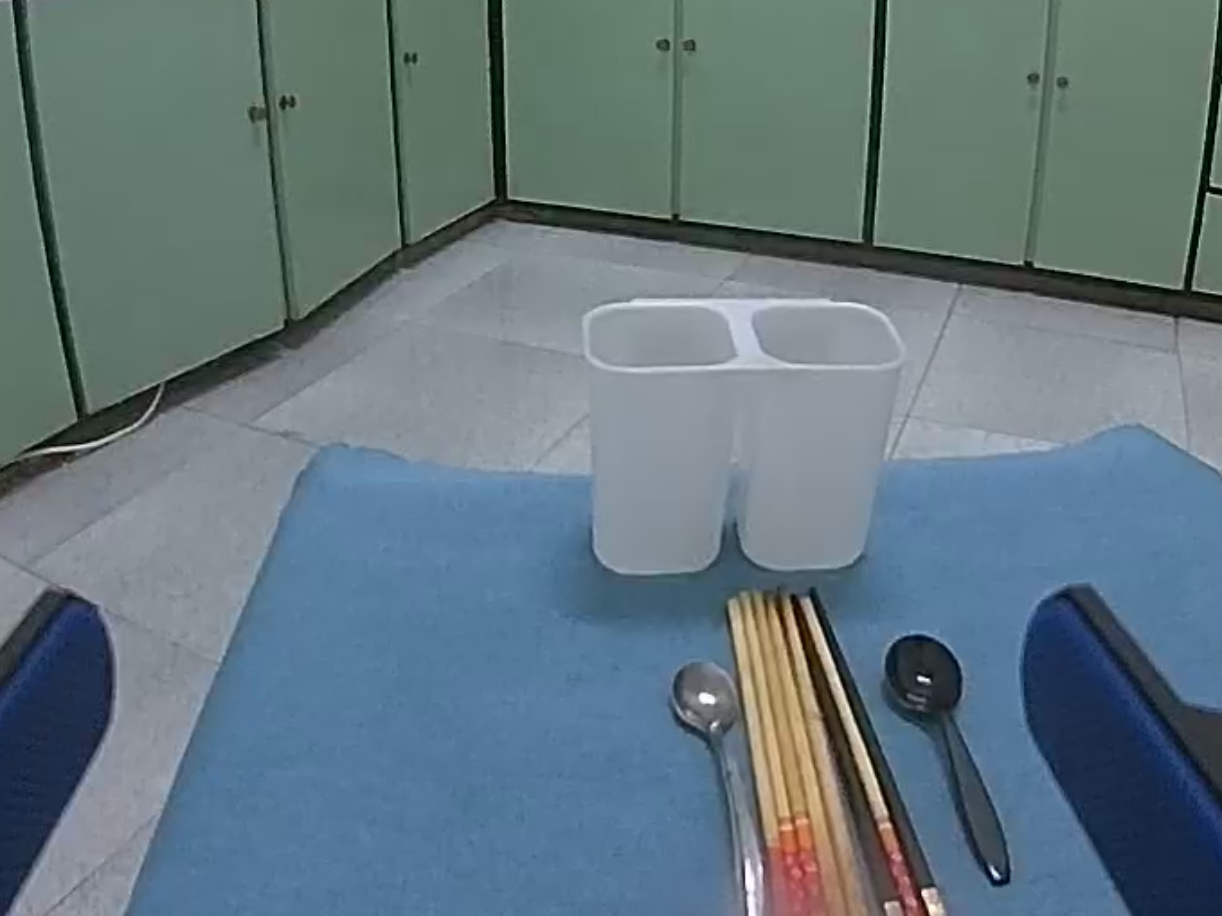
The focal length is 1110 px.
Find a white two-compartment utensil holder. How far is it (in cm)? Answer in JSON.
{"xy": [780, 395], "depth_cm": 50.8}
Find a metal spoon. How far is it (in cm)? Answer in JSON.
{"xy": [920, 672], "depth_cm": 45.5}
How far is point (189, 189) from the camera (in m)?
1.802
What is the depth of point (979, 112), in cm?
222.3
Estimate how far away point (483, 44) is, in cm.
265.1
